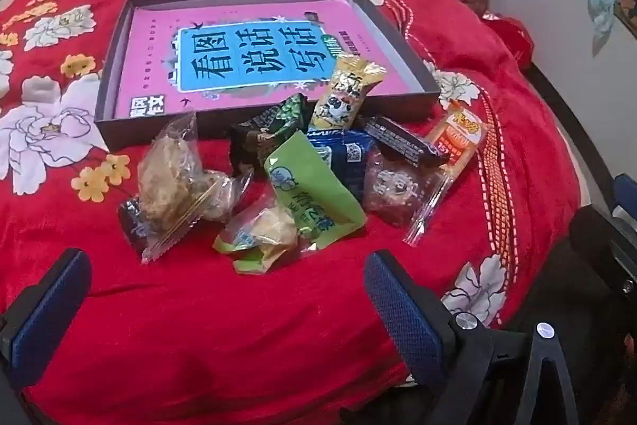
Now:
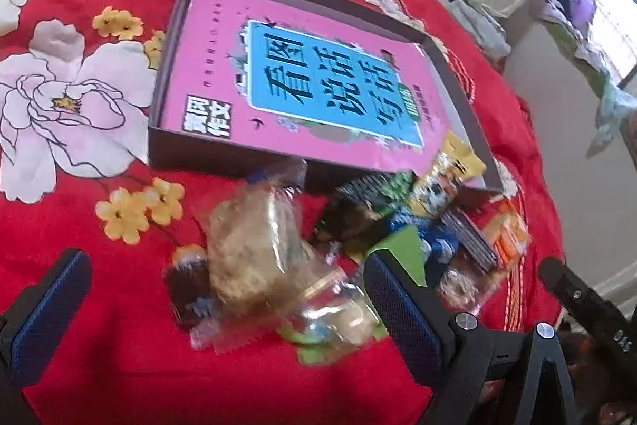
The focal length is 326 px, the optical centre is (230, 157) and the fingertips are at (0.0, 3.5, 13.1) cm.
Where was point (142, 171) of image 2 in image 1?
[99, 153]
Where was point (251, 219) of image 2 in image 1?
[155, 156]
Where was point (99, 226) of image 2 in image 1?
[75, 194]
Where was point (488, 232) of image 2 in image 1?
[433, 132]
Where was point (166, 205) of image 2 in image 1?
[117, 170]
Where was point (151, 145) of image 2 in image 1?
[104, 135]
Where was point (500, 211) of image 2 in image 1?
[448, 113]
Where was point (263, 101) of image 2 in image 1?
[190, 85]
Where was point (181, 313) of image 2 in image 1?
[129, 238]
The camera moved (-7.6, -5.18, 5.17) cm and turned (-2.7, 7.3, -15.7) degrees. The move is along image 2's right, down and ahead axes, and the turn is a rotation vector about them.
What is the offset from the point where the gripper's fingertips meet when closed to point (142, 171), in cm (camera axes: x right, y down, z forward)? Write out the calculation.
In image 1: (99, 153)
Lens distortion: too large to triangulate
Depth: about 16.7 cm
Right of the camera: about -4.7 cm
Down from the camera: about 0.7 cm
From the fingertips = (right, down, depth) - fingertips = (-4.7, 0.7, 16.7) - (0.0, 3.5, 13.1) = (-4.7, -2.8, 3.6) cm
Would closing now pinch that exact spot? no
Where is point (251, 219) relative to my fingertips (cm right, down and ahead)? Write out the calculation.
In image 1: (155, 156)
Lens distortion: small
With the camera's turn undone = (155, 156) rotated by (2.7, -7.3, 15.7) degrees = (115, 114)
Shift in x = 115 - 251 = -136 px
Pixels from centre = 115 - 230 = -115 px
Depth = (focal length * move right - pixels from centre * move ahead) / shift = (326 * (-7.6) - (-115) * 5.17) / (-136) = (-2477.6 - (-594.55)) / (-136) = -1883.05 / (-136) = 13.8 cm
Right of the camera = (x - centre x) * depth / focal length = (251 - 230) * 13.8 / 326 = 0.9 cm
Down from the camera = (y - centre y) * depth / focal length = (219 - 157) * 13.8 / 326 = 2.6 cm
From the fingertips = (right, down, depth) - fingertips = (0.9, 2.6, 13.8) - (0.0, 3.5, 13.1) = (0.9, -0.9, 0.7) cm
Would closing now pinch that exact spot? maybe
